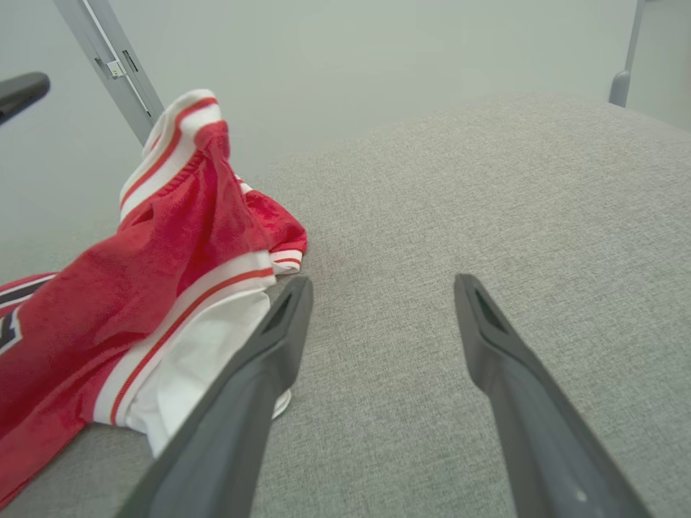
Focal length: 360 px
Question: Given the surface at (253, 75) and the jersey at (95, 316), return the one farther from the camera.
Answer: the surface at (253, 75)

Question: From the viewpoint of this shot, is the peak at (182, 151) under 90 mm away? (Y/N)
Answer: N

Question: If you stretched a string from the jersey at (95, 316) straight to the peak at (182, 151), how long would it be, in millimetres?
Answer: ~88 mm

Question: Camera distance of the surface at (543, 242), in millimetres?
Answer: ~218 mm

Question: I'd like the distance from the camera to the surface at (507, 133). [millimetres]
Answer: ~343 mm

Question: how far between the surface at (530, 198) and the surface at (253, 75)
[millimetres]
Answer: ~589 mm

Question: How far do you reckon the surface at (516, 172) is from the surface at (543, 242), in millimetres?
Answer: ~89 mm

